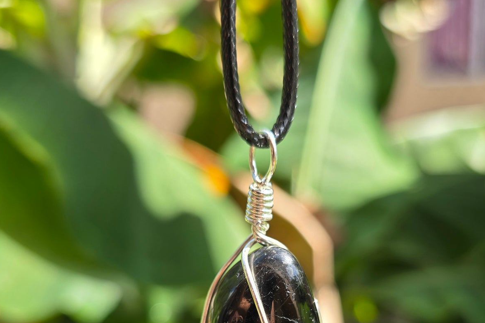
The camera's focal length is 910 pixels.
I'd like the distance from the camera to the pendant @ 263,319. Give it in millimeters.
It's about 129 mm away.
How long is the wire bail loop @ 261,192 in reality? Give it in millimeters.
Best guess, 16 mm.
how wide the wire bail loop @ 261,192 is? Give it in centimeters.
Probably around 0.3 cm.
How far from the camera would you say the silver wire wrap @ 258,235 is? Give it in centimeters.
It's about 13.4 cm away.
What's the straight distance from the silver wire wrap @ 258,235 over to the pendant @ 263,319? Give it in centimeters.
Straight line: 1.4 cm.
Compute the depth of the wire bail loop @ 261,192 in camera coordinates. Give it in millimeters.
I'd estimate 129 mm.
